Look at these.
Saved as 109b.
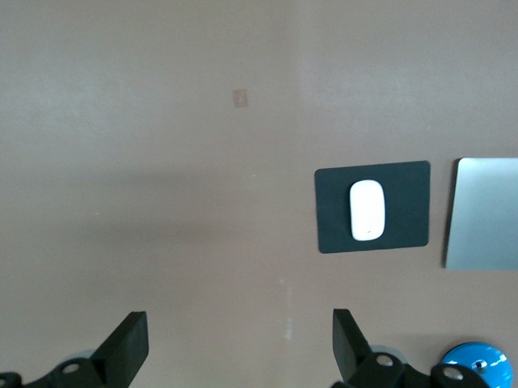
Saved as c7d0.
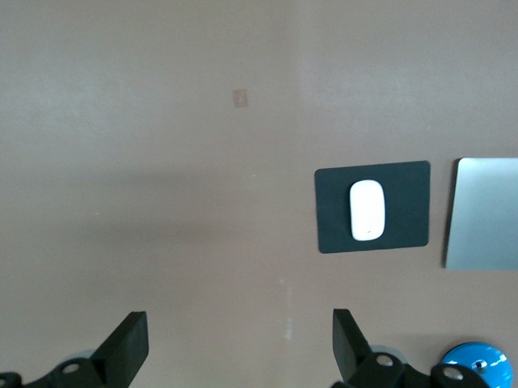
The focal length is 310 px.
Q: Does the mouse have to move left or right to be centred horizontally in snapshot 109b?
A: left
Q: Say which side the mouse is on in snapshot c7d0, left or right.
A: right
